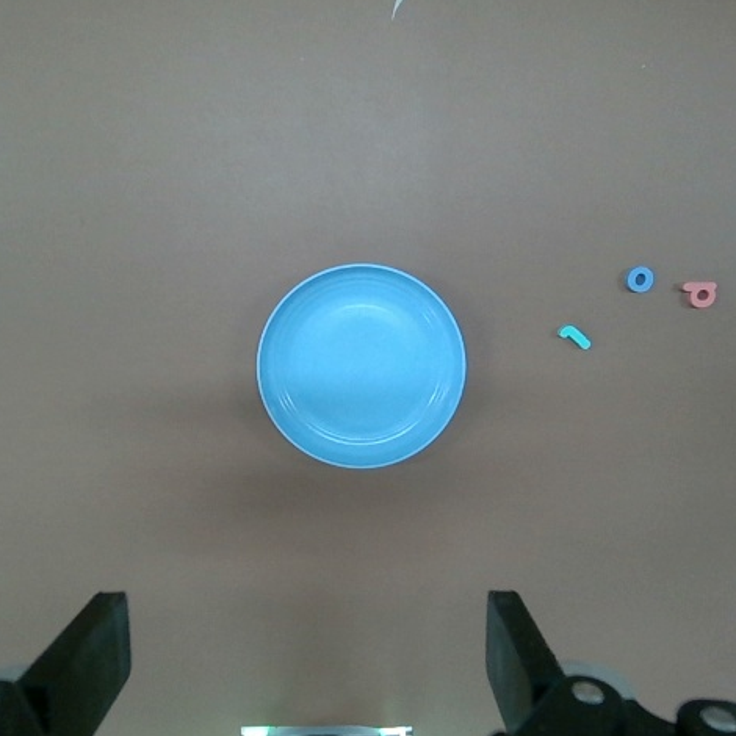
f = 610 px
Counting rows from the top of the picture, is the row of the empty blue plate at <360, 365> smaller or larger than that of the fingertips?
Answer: smaller
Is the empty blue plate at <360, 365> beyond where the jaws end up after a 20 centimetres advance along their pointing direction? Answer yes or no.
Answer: yes
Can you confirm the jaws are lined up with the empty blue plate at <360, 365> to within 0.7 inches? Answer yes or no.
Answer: no
